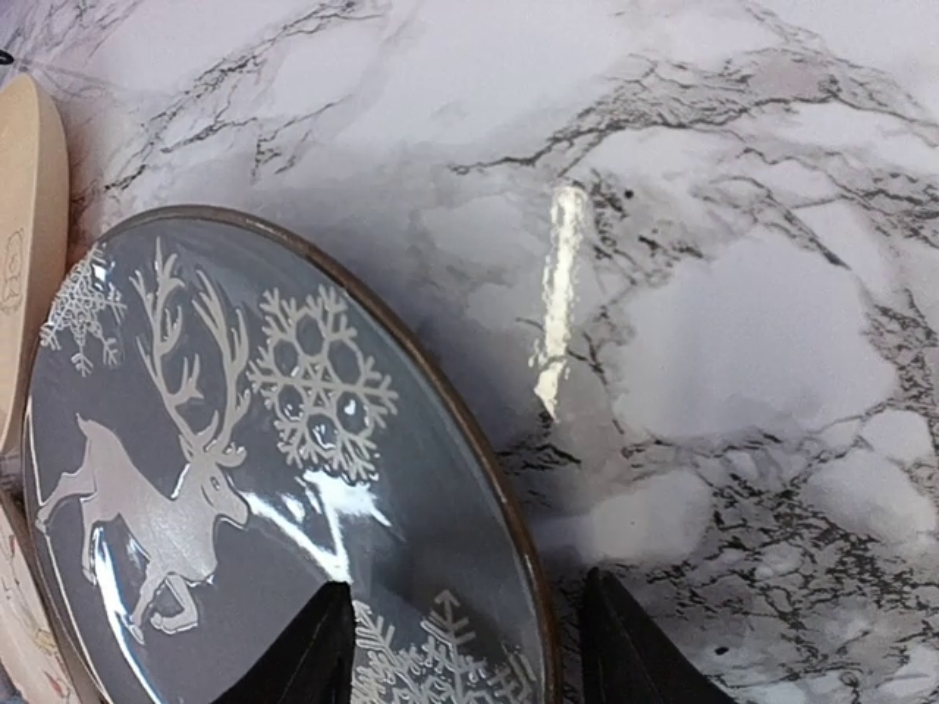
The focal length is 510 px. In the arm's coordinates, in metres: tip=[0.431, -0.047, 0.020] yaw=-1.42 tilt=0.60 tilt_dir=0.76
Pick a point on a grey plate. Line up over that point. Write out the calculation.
Grey plate: pixel (245, 440)
Going straight down, the gripper lands at: (469, 601)
Offset right in the image ≈ -0.059 m
Offset up in the image ≈ 0.029 m
Image right, in the arm's axes = (cos(yaw), sin(yaw)) = (cos(-1.42), sin(-1.42)) = (0.150, -0.989)
Image up, in the arm's axes = (-sin(yaw), cos(yaw)) = (0.989, 0.150)
Move = offset right · image right + offset up · image up = -0.059 · (0.150, -0.989) + 0.029 · (0.989, 0.150) = (0.020, 0.063) m
Target = tip + move = (0.431, -0.047) + (0.020, 0.063) = (0.451, 0.016) m
Length of the move = √(0.020² + 0.063²) = 0.066 m
Lined up to begin with (within 0.02 m)? 0.066 ≥ 0.02, so no
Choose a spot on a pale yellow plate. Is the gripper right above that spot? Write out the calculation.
Pale yellow plate: pixel (34, 160)
Going straight down, the gripper lands at: (469, 601)
Offset right in the image ≈ -0.176 m
Offset up in the image ≈ 0.129 m
Image right, in the arm's axes = (cos(yaw), sin(yaw)) = (cos(-1.42), sin(-1.42)) = (0.150, -0.989)
Image up, in the arm's axes = (-sin(yaw), cos(yaw)) = (0.989, 0.150)
Move = offset right · image right + offset up · image up = -0.176 · (0.150, -0.989) + 0.129 · (0.989, 0.150) = (0.101, 0.193) m
Target = tip + move = (0.431, -0.047) + (0.101, 0.193) = (0.532, 0.146) m
Length of the move = √(0.101² + 0.193²) = 0.218 m
Lined up (within 0.02 m)? 0.218 ≥ 0.02, so no
